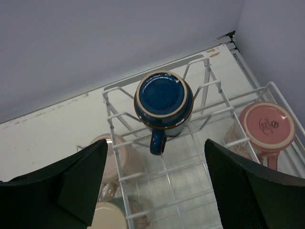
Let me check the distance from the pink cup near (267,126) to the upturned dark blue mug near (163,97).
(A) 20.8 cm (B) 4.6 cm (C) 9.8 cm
A
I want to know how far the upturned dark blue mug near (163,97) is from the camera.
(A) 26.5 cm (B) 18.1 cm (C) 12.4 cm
B
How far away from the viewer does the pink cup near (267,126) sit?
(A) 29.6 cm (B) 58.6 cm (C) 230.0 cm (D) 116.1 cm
A
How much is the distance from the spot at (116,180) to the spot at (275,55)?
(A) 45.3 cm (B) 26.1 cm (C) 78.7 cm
A
